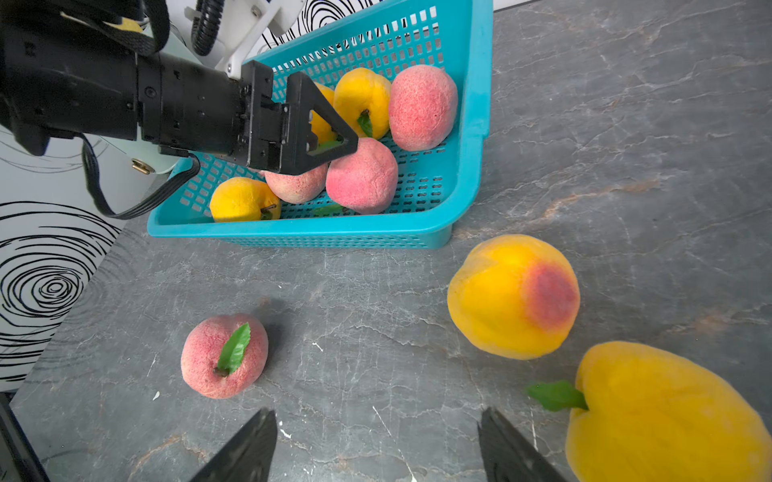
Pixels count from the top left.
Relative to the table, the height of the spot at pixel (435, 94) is 65 millimeters.
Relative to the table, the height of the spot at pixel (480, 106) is 106 millimeters.
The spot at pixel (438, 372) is 0 millimeters above the table.
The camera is 239 millimeters above the table.
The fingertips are 140 millimeters off the table.
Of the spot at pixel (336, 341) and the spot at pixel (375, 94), the spot at pixel (336, 341) is lower.
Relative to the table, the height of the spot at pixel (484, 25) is 105 millimeters.
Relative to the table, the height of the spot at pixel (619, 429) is 64 millimeters.
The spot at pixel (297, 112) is 137 millimeters above the table.
